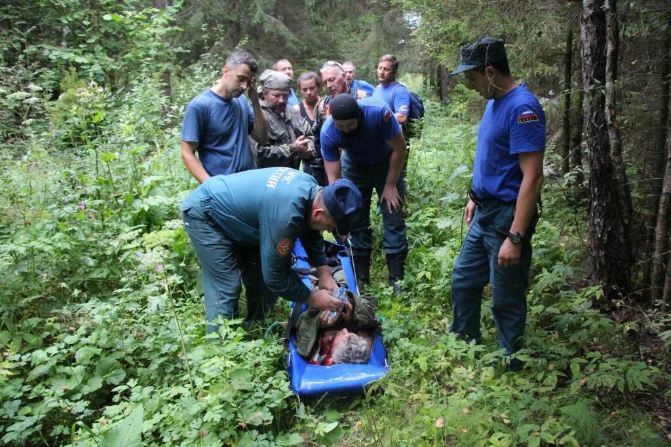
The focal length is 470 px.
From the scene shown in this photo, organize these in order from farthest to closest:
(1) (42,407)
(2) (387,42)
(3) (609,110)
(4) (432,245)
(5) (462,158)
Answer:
1. (2) (387,42)
2. (5) (462,158)
3. (4) (432,245)
4. (3) (609,110)
5. (1) (42,407)

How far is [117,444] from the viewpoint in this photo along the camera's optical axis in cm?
200

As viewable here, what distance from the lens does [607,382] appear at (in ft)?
9.26

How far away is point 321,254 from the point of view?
3818 mm

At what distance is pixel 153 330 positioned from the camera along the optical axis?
3.61 m

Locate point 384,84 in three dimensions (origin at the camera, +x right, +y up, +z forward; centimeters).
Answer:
(68, 193, 655)

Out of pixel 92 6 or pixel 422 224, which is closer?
pixel 422 224

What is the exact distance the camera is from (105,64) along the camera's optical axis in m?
9.84

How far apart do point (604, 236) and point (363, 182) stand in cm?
225

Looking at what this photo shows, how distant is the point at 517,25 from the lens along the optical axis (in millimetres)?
5613

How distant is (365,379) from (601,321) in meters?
1.75

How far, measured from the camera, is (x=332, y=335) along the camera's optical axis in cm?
367

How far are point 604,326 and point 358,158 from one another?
258cm

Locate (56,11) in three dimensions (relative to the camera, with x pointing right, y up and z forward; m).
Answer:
(-5.72, 4.35, 9.65)

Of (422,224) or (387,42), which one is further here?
(387,42)

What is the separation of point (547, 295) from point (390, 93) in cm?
351

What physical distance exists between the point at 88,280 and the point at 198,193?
1.59 m

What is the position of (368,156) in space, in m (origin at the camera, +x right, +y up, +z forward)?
(0.33, 0.67, 4.68)

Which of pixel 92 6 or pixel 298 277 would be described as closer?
pixel 298 277

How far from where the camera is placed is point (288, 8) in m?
15.2

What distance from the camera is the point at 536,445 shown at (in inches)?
94.1

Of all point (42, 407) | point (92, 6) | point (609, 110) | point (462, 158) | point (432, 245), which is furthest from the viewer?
point (92, 6)

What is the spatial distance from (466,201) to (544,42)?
2.68 m
